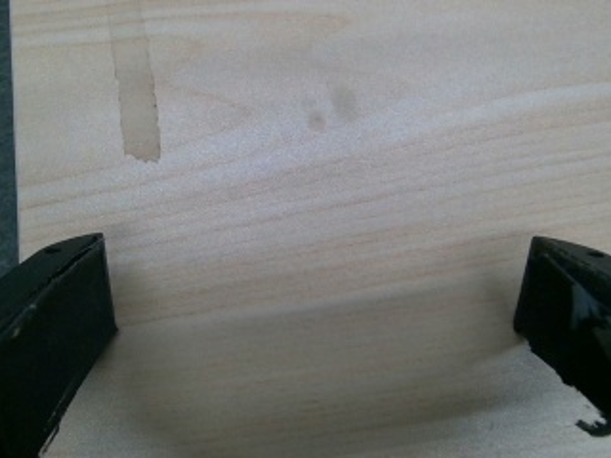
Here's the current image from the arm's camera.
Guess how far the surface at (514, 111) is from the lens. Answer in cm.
11.2 cm.
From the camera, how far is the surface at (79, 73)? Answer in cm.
10.6 cm.
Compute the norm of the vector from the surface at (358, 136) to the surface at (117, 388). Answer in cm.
8.2 cm.
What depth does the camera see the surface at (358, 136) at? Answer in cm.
10.8 cm.
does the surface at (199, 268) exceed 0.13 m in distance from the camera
No.
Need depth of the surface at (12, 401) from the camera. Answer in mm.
57 mm.
